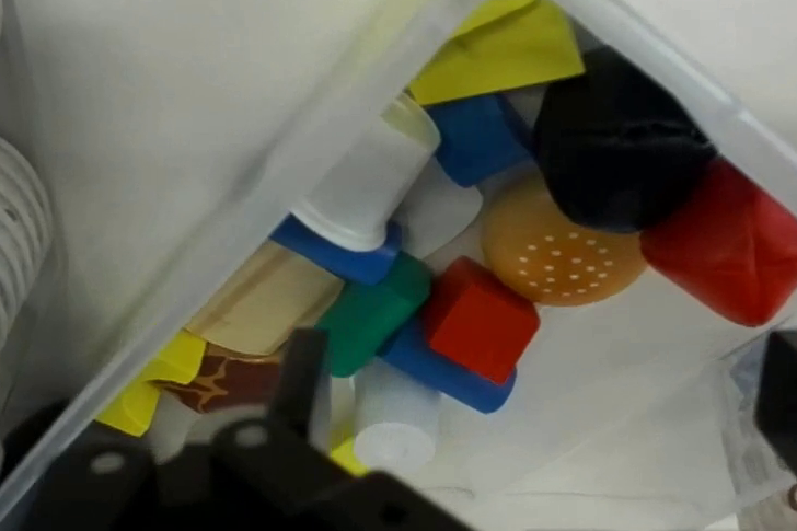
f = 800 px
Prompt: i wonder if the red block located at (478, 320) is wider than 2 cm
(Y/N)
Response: Y

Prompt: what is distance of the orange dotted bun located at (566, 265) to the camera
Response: Around 31.6 cm.

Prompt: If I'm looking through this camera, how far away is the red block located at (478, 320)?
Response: Roughly 33.5 cm from the viewpoint.

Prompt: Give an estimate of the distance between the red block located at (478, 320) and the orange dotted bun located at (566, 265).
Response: 4.4 cm

